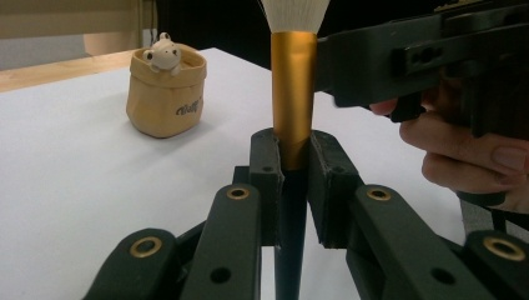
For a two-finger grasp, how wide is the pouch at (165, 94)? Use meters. 0.072 meters
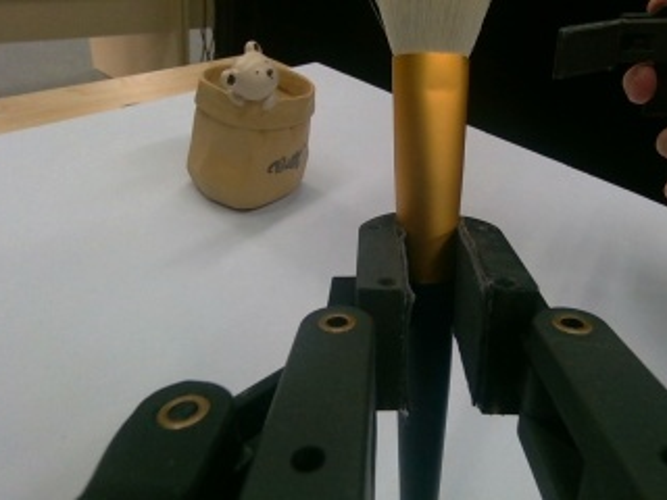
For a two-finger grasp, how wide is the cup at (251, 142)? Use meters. 0.073 meters
